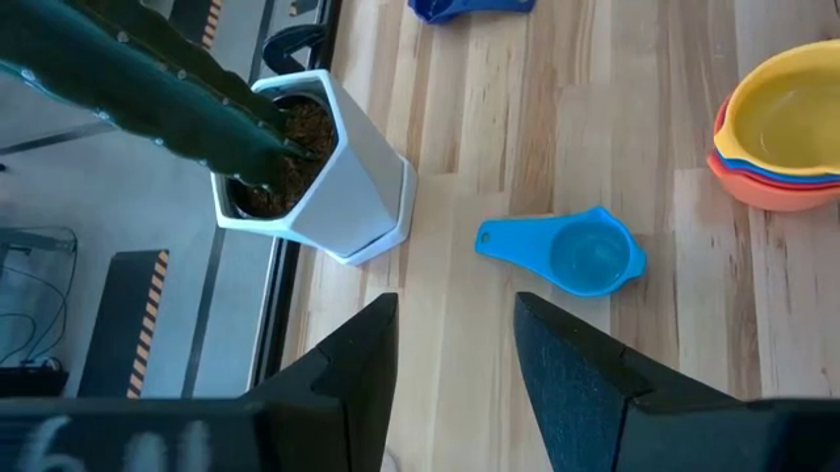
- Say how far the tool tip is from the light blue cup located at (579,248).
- 246 millimetres from the fingertips.
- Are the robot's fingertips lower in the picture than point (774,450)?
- No.
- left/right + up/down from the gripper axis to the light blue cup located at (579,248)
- Shift 110 millimetres to the right and 63 millimetres down.
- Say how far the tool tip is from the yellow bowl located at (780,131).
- 275 millimetres from the fingertips.
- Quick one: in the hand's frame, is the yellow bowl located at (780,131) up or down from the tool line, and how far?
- The TCP, moving up or down in the gripper's own frame to center on the yellow bowl located at (780,131), needs to go 29 millimetres up.
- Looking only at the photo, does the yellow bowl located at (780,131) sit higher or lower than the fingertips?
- In the photo, the yellow bowl located at (780,131) appears higher than the fingertips.
